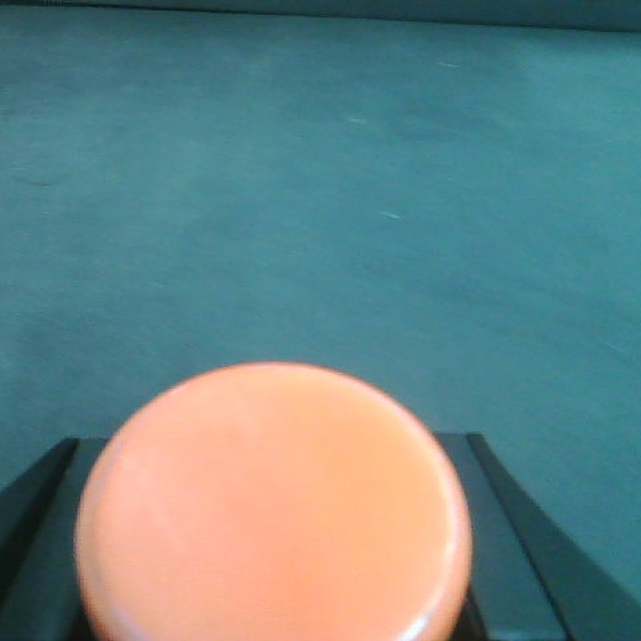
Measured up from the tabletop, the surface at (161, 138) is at zero centimetres.
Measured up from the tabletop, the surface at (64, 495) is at twenty-three centimetres.
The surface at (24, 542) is twenty-four centimetres above the tabletop.
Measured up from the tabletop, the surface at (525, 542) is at twenty-four centimetres.
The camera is thirty-two centimetres above the tabletop.
